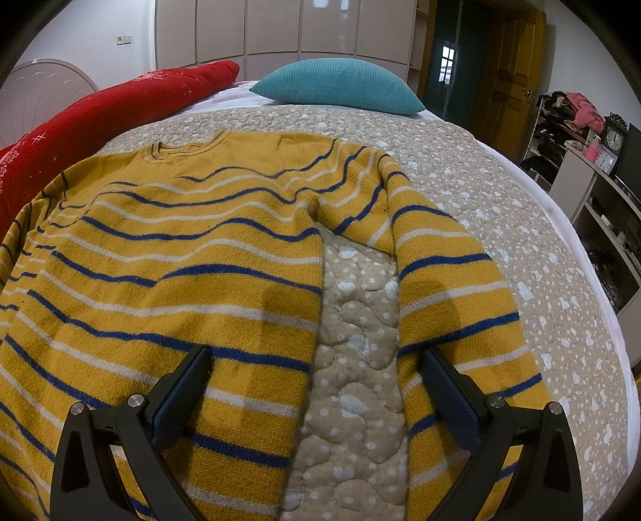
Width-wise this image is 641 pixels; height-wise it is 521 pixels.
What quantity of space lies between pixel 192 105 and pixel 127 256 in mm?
795

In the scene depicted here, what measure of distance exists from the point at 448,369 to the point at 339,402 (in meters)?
0.049

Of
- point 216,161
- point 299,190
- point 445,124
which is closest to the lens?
point 299,190

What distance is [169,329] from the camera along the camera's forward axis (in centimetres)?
10.3

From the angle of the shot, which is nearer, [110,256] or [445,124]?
[110,256]

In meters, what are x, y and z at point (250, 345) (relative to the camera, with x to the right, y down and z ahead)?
(-0.028, 0.030, 0.101)

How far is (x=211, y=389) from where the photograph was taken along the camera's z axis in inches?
3.44

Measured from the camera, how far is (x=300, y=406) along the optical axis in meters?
0.093

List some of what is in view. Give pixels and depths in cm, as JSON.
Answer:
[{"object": "beige dotted quilt", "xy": [500, 192], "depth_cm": 23.8}, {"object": "teal pillow", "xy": [336, 90], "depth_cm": 47.9}]

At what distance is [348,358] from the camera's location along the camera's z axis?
11.2cm

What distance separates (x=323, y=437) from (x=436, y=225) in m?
0.133

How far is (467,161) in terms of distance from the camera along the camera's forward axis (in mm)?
297

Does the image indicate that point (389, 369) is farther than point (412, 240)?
No

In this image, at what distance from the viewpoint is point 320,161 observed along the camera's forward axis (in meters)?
0.230

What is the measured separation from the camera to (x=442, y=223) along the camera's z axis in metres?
0.141

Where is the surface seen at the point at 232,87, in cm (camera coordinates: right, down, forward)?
(-36.9, -84.1, 81.3)

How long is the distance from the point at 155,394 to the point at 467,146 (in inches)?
20.44

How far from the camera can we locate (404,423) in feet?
0.300
